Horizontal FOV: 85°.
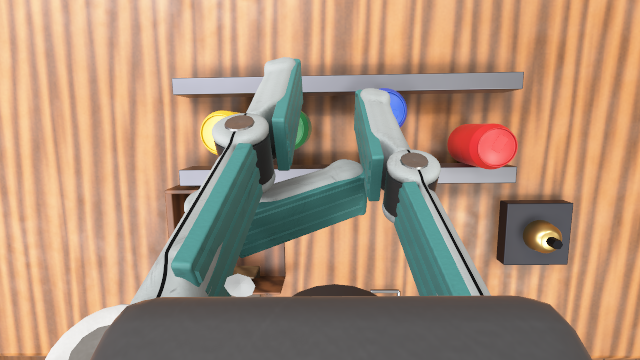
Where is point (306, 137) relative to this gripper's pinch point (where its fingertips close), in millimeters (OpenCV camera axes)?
(-23, -43, 371)

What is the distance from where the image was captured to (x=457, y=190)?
615 mm

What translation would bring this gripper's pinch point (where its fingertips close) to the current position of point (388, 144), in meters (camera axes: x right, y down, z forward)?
(0.017, 0.007, -0.025)

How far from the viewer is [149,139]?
2.021 feet

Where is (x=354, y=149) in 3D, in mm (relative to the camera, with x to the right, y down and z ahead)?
(60, -53, 609)

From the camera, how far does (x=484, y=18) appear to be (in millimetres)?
571

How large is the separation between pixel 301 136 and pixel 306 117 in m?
0.05

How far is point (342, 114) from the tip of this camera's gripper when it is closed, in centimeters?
48.0

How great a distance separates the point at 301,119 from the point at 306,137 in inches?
1.18

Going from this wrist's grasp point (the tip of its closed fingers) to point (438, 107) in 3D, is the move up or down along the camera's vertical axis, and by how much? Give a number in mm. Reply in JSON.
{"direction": "up", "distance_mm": 106}

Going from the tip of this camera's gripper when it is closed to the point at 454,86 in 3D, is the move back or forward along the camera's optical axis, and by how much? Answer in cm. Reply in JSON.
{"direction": "forward", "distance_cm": 39.9}

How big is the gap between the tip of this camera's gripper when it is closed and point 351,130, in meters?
0.48

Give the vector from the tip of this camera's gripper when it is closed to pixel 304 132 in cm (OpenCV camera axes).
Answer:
(-2.6, -4.9, 36.1)

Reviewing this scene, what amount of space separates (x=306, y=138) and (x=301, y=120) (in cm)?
3.1

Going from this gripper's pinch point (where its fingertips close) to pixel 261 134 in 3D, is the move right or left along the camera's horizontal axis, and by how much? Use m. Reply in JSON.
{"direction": "left", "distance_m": 0.019}

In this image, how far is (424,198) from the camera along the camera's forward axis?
0.09 metres

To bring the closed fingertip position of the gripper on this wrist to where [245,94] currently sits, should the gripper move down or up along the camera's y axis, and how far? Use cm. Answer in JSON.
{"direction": "up", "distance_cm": 11.7}

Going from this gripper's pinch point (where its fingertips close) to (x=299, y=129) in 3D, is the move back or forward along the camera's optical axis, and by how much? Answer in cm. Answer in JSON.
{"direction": "forward", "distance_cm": 35.7}

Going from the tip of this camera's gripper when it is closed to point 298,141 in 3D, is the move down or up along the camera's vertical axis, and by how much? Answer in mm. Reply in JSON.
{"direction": "up", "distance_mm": 36}

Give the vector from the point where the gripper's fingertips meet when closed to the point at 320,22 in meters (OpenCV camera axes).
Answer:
(-0.003, -0.244, 0.447)
